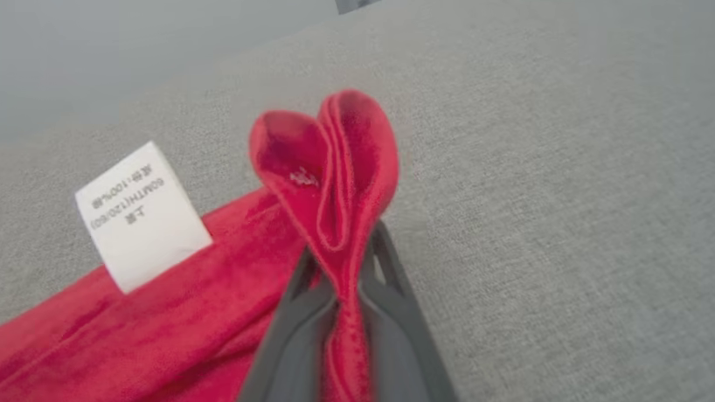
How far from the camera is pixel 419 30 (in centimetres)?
26.2

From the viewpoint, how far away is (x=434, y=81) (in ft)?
0.708

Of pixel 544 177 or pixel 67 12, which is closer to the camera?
pixel 544 177

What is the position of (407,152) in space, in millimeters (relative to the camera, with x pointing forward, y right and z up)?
(184, 21, 21)

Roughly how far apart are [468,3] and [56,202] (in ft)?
0.910

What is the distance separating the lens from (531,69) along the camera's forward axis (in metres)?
0.203

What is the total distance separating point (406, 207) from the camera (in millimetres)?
166

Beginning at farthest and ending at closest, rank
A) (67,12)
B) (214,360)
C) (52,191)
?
(67,12), (52,191), (214,360)

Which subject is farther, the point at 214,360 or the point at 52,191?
the point at 52,191

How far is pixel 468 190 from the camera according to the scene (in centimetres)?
16.4

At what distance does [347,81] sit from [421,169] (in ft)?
0.291

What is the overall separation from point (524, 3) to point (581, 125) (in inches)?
4.78

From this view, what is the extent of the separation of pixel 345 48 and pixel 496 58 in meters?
0.100

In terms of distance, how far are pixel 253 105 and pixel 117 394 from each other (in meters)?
0.163

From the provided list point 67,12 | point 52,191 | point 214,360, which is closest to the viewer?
point 214,360

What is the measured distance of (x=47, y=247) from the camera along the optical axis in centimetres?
20.2

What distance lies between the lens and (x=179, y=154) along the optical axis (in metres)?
0.230

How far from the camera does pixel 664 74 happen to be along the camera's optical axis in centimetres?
17.9

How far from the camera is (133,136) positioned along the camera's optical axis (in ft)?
0.864

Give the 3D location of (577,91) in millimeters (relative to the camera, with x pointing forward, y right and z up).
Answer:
(184, 95, 47)

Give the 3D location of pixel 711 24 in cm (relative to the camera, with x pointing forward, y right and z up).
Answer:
(19.2, 16.4, 8.1)

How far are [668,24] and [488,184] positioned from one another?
0.133 m

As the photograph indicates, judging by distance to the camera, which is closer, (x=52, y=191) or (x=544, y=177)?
(x=544, y=177)
